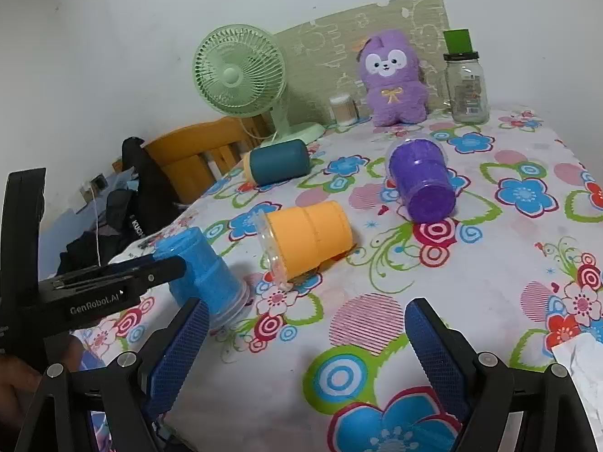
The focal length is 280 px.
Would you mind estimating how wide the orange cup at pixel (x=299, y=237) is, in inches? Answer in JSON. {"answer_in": 3.1}
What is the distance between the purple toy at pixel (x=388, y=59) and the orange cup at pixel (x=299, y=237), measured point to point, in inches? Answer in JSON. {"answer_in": 18.8}
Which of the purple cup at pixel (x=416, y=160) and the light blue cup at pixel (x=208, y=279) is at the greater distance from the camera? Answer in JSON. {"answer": "purple cup"}
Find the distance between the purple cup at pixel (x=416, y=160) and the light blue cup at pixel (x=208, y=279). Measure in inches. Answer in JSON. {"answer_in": 9.1}
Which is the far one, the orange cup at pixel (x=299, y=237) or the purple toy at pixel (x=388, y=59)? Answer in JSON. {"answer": "purple toy"}
